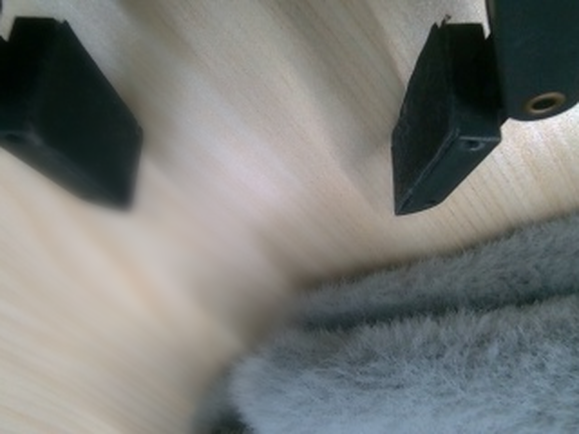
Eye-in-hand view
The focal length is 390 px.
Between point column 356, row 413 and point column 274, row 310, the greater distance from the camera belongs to point column 274, row 310.
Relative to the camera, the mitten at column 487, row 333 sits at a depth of 100 mm.
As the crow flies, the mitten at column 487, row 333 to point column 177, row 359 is 108 mm.
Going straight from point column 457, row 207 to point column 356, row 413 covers 65 mm.
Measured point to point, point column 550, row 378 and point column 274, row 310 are 82 mm apart.
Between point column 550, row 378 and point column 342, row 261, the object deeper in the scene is point column 342, row 261.
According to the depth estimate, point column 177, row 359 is 149 mm from the camera.
